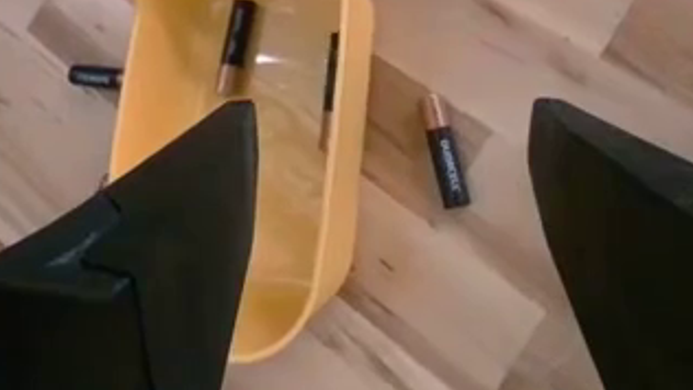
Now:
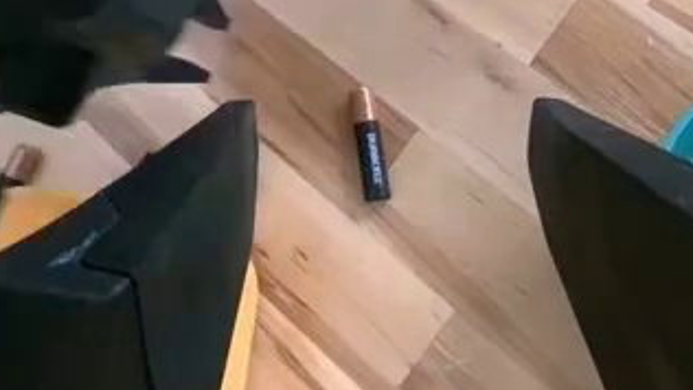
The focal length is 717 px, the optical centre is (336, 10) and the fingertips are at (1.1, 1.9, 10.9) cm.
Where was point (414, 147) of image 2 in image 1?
[490, 151]
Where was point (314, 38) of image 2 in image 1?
[379, 49]
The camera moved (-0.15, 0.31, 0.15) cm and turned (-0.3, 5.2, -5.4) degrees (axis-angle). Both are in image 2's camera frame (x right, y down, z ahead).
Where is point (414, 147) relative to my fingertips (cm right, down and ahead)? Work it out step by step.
Same point in image 1: (490, 151)
Lens distortion: small
Corrected for the turn = (490, 151) rotated by (0.3, -5.2, 5.4) degrees = (410, 156)
Shift in y = 156 - 147 = 9 px, too small to triangulate
Estimated depth ≈ 27.4 cm
Right of the camera = (x - centre x) * depth / focal length = (414 - 336) * 27.4 / 717 = 3.0 cm
Down from the camera = (y - centre y) * depth / focal length = (147 - 10) * 27.4 / 717 = 5.2 cm
Offset = (right, down, depth) - fingertips = (3.0, 5.2, 27.4) - (1.1, 1.9, 10.9) = (1.9, 3.3, 16.5) cm
Between the fingers? no
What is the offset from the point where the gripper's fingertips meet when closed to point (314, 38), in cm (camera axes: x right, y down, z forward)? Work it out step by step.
Same point in image 1: (379, 49)
Lens distortion: small
Corrected for the turn = (379, 49) rotated by (0.3, -5.2, 5.4) degrees = (310, 46)
Shift in y = 46 - 38 = 8 px, too small to triangulate
Estimated depth ≈ 29.6 cm
Right of the camera = (x - centre x) * depth / focal length = (314 - 336) * 29.6 / 717 = -0.9 cm
Down from the camera = (y - centre y) * depth / focal length = (38 - 10) * 29.6 / 717 = 1.2 cm
Offset = (right, down, depth) - fingertips = (-0.9, 1.2, 29.6) - (1.1, 1.9, 10.9) = (-2.0, -0.7, 18.7) cm
Between the fingers? no
